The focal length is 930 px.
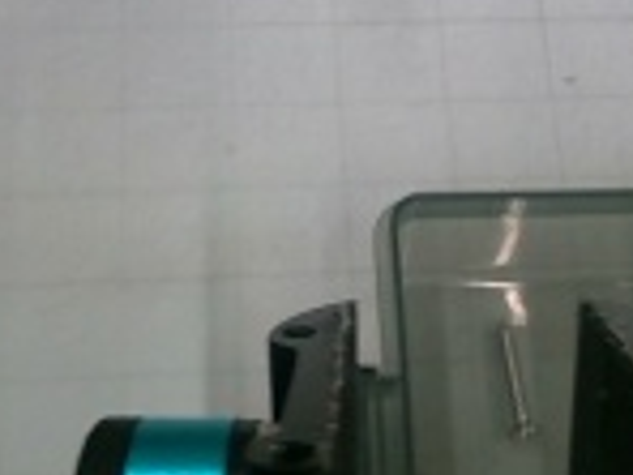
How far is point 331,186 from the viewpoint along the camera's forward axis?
203mm

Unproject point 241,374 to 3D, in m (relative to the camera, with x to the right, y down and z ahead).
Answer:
(-0.015, 0.028, 0.188)

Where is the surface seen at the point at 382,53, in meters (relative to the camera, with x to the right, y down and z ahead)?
(0.015, -0.041, 0.215)

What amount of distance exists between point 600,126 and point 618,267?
0.04 metres

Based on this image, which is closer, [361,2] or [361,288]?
[361,288]

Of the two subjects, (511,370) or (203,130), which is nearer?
(511,370)

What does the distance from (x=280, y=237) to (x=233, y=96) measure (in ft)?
0.11

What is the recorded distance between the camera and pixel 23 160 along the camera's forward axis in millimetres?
206

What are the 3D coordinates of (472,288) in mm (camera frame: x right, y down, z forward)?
(33, 11, 193)

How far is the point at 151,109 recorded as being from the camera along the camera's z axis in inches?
8.27

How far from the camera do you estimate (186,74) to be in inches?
8.39

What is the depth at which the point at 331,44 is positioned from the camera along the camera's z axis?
216 mm

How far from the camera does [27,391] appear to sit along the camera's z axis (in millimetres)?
187

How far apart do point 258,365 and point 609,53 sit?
0.352 ft

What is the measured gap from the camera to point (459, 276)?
194mm

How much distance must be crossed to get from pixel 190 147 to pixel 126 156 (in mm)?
14

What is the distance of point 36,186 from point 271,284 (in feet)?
0.18

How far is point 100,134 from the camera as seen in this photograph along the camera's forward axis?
0.21 metres

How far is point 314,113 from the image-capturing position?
20.9 cm

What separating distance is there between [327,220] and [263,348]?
3.1 cm

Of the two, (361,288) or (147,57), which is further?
(147,57)
